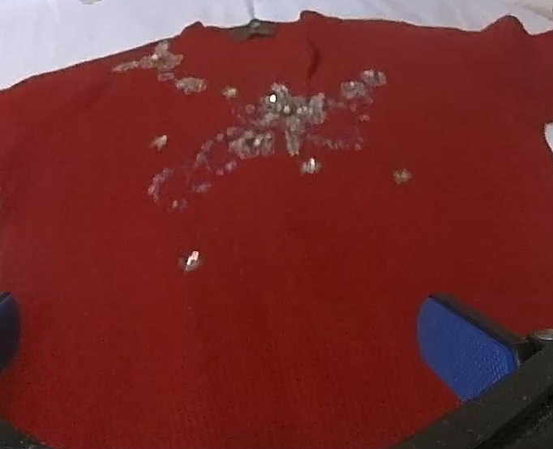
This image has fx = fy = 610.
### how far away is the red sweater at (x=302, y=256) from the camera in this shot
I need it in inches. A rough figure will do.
Estimated at 15 inches.

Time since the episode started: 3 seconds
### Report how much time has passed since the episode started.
3 seconds have passed since the episode started.

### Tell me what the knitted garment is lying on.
A white cloth-like surface.

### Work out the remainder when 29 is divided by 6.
The remainder is 5.

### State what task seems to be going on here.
The gripper seems to be about to handle or fold a garment that is laid out flat.

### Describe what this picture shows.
A red sweater with shiny, sequin-like floral decorations lies spread out on a white surface, with blue-tipped gripper fingers at the lower edges.

